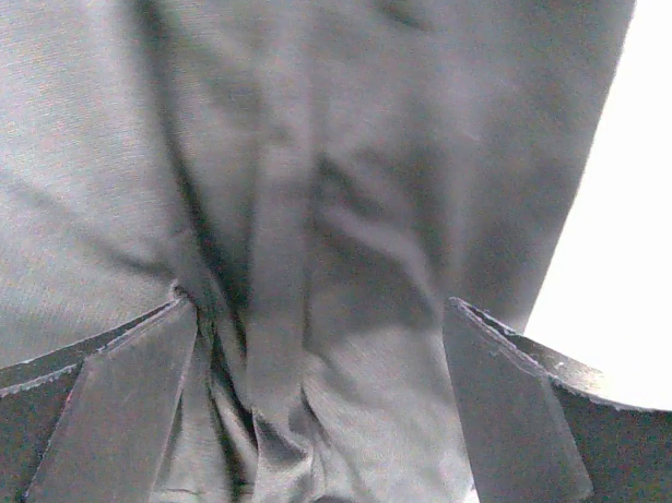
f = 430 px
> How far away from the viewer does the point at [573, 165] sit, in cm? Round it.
15 cm
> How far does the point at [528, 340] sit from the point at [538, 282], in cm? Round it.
7 cm
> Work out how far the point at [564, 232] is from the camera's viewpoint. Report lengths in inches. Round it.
6 in
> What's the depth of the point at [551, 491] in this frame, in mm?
73 mm
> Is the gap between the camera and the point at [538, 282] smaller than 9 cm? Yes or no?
no
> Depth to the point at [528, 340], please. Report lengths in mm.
101 mm
